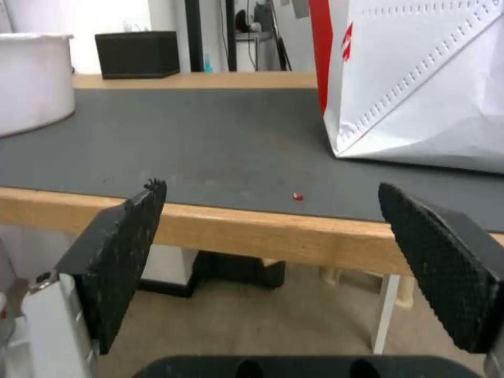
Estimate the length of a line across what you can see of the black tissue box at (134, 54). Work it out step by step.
Real span: about 22.7 cm
Edge pixels: (99, 56), (177, 53)
Span in pixels = sqrt((177 - 99)^2 + (56 - 53)^2) = 78 px
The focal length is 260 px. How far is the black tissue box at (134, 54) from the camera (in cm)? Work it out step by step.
Depth = focal length * real span / span in pixels = 260 * 22.7 / 78 = 75.7 cm
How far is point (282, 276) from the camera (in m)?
1.19
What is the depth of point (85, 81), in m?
0.79
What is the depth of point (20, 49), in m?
0.33
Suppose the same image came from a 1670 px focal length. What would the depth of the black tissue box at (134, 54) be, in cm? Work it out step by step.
Depth = focal length * real span / span in pixels = 1670 * 22.7 / 78 = 486.0 cm
